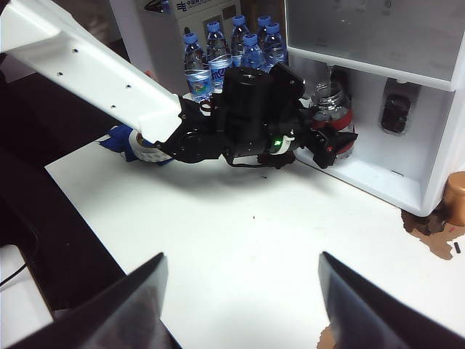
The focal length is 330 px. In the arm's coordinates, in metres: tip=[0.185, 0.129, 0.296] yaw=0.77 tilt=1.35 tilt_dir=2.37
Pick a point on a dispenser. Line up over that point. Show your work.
Dispenser: pixel (363, 30)
Spot straight below the gripper: below the image
Error right in the image ≈ 0.142 m
Error up in the image ≈ 0.357 m
Image right, in the arm's axes = (cos(yaw), sin(yaw)) = (cos(0.77), sin(0.77)) = (0.718, 0.696)
Image up, in the arm's axes = (-sin(yaw), cos(yaw)) = (-0.696, 0.718)
Move = error right * image right + error up * image up = 0.142 * (0.718, 0.696) + 0.357 * (-0.696, 0.718) = (-0.147, 0.355) m
Target = tip + move = (0.185, 0.129) + (-0.147, 0.355) = (0.038, 0.484) m
Distance to move = sqrt((-0.147)^2 + 0.355^2) = 0.384 m
Lined up to begin with (within 0.02 m)? 0.384 >= 0.02, so no
